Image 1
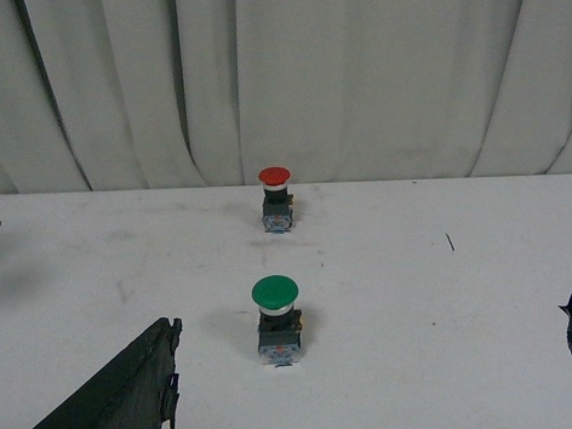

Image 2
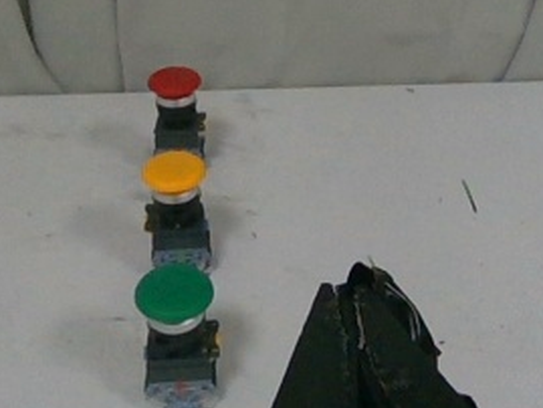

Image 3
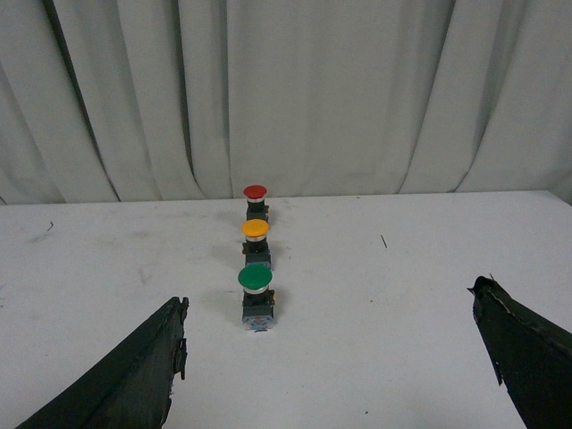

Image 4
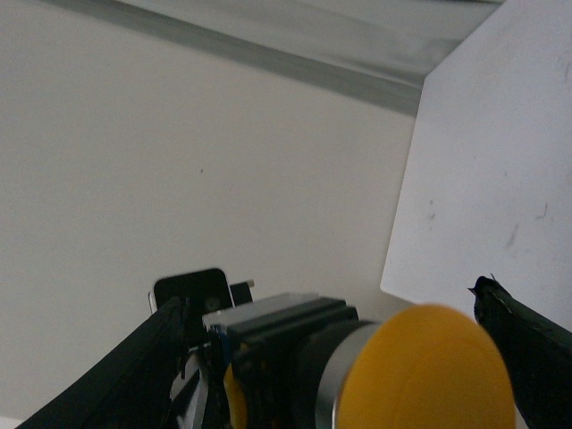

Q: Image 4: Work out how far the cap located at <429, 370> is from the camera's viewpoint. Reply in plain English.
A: Maybe 2.5 inches.
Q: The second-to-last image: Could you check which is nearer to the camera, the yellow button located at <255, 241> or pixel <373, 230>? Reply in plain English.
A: The nearer one is the yellow button located at <255, 241>.
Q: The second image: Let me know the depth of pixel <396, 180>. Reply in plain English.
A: It's 23.6 inches away.
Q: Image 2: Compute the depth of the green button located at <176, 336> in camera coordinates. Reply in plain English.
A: Its depth is about 15.7 inches.
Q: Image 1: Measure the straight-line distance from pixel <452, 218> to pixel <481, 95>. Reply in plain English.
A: Estimated: 6.6 inches.
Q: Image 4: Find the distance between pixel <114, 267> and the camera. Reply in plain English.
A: Its depth is about 28.2 inches.
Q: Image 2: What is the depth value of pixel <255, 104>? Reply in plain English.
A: Looks like 27.0 inches.
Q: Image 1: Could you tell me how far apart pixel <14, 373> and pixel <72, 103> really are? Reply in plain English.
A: That's roughly 13.7 inches.
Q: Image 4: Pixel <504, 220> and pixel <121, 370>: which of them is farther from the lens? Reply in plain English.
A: The more distant is pixel <504, 220>.
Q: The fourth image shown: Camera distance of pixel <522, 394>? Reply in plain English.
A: I'd say 3.3 inches.
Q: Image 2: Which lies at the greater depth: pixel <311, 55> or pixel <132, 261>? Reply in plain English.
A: The farther one is pixel <311, 55>.
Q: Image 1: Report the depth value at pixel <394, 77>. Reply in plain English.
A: 24.0 inches.
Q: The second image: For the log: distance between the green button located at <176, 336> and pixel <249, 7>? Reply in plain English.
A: Approximately 13.0 inches.
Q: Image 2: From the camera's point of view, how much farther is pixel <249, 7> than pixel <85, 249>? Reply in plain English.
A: Pixel <249, 7> is farther by 4.0 inches.
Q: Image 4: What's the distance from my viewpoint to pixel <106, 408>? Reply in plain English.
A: The camera is 2.5 inches from pixel <106, 408>.
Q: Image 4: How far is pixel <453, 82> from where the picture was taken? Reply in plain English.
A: 25.1 inches.
